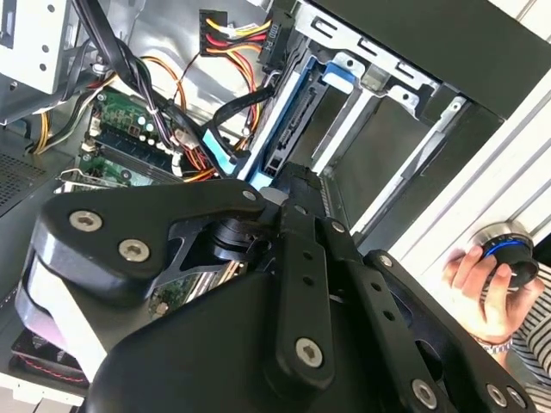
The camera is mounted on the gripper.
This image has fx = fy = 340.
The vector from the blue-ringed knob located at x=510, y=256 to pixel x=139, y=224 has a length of forty-three centimetres.
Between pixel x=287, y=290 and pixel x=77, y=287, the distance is four centimetres.
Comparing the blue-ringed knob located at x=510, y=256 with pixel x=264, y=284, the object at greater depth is the blue-ringed knob located at x=510, y=256.
